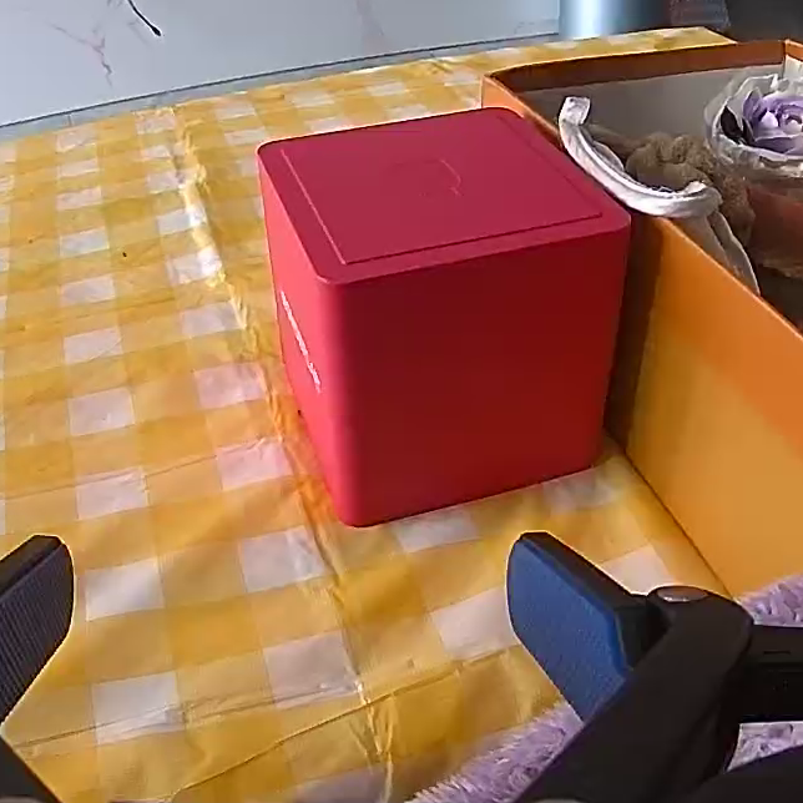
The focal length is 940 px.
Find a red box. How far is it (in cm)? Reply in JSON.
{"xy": [447, 266], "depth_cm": 31.2}
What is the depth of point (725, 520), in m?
0.319
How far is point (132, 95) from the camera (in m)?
1.881
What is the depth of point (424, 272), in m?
0.312
